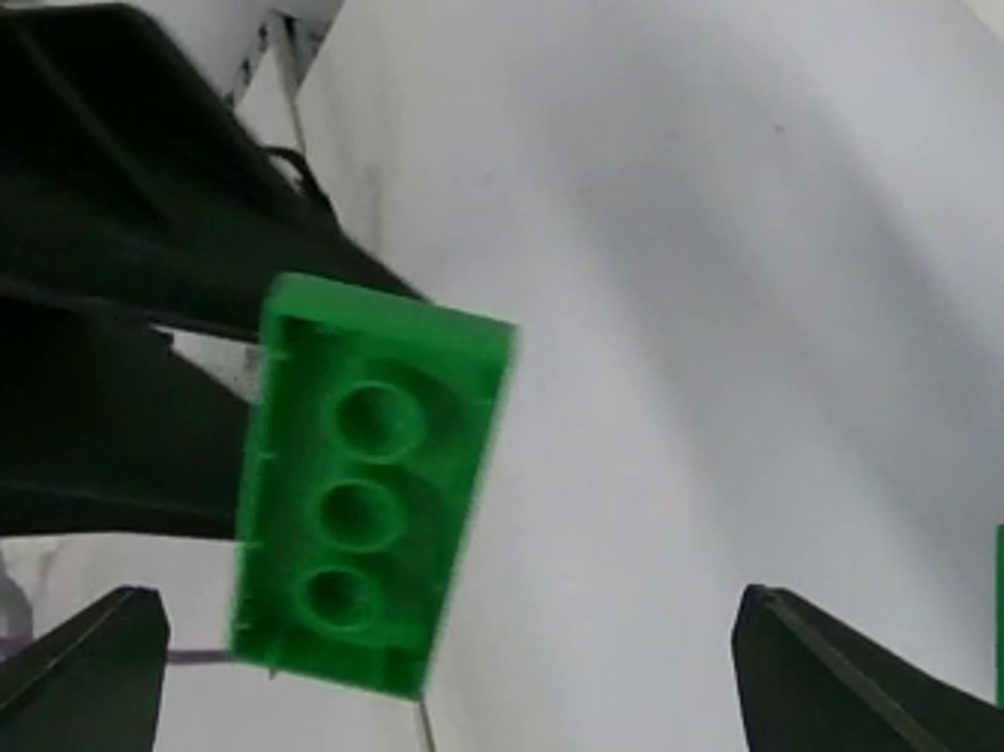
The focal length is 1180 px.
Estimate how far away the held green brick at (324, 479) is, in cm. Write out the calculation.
Physical size ≈ 3.1 cm
Edge pixels: (244, 461), (469, 514)
Size in the image = √((469 - 244)² + (514 - 461)²) = 231 px
Depth = focal length × physical size / size in the image = 1180 × 3.1 / 231 = 15.8 cm
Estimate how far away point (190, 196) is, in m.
0.181
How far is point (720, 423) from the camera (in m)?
0.381
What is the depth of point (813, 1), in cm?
37.2
